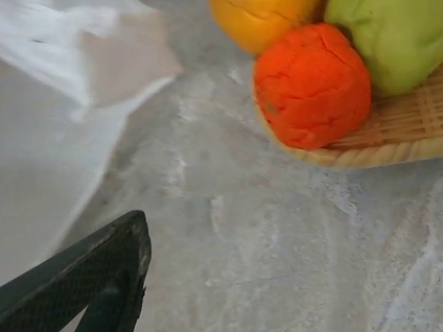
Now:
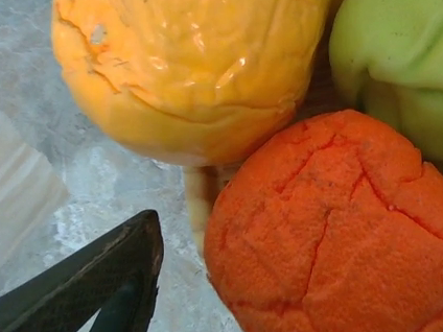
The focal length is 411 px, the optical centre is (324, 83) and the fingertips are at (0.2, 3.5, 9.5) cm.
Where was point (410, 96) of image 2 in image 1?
[352, 25]
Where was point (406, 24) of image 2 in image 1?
out of view
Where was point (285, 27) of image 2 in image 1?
out of view
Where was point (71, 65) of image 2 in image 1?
[217, 1]
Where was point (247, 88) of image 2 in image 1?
[281, 6]
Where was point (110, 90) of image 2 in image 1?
[232, 7]
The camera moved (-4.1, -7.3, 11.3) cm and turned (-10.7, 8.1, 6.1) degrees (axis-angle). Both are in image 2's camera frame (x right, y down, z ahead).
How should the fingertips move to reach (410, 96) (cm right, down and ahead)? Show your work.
Match in image 1: (352, 25)
Lens distortion: small
Without the rotation = (352, 25) rotated by (10.7, -8.1, -6.1) degrees = (283, -56)
Parallax in y = -56 - 96 = -152 px
Pixels from centre = -56 - 83 = -139 px
Depth = (focal length · move down - pixels from centre · move ahead) / parallax = (411 · (-7.3) - (-139) · 11.3) / (-152) = (-3000.3 - (-1570.7)) / (-152) = -1429.6 / (-152) = 9.4 cm
Right of the camera = (x - centre x) · depth / focal length = (410 - 324) · 9.4 / 411 = 2.0 cm
Down from the camera = (y - centre y) · depth / focal length = (96 - 83) · 9.4 / 411 = 0.3 cm
From the fingertips = (right, down, depth) - fingertips = (2.0, 0.3, 9.4) - (0.2, 3.5, 9.5) = (1.8, -3.2, -0.1) cm
Would the fingertips close on that exact spot? no
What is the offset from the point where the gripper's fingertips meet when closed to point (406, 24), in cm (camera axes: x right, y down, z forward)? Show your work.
Match in image 1: out of view, so can't triangulate
Estimated depth ≈ 8.5 cm
Right of the camera = (x - centre x) · depth / focal length = (406 - 324) · 8.5 / 411 = 1.7 cm
Down from the camera = (y - centre y) · depth / focal length = (24 - 83) · 8.5 / 411 = -1.2 cm
From the fingertips = (right, down, depth) - fingertips = (1.7, -1.2, 8.5) - (0.2, 3.5, 9.5) = (1.5, -4.7, -1.0) cm
Would the fingertips close on that exact spot? no
